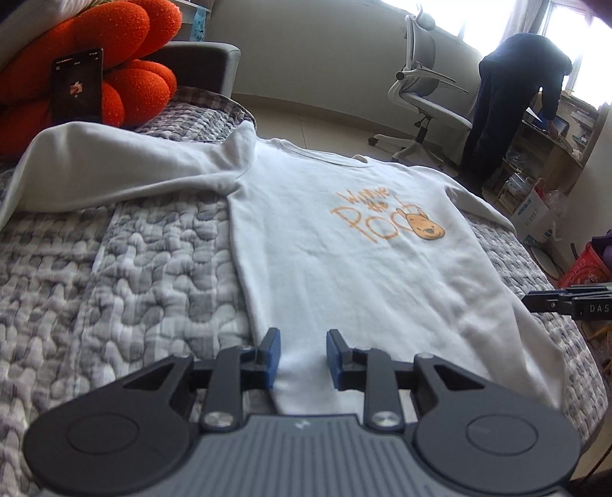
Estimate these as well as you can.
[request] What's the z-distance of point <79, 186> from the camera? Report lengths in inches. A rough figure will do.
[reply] 8
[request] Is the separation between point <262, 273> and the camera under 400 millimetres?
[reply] yes
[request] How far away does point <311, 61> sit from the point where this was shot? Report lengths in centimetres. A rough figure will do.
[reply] 164
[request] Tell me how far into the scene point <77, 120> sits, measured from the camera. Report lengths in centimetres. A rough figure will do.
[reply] 25
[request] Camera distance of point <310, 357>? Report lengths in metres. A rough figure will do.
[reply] 0.16
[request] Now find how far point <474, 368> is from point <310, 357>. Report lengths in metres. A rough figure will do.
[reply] 0.13
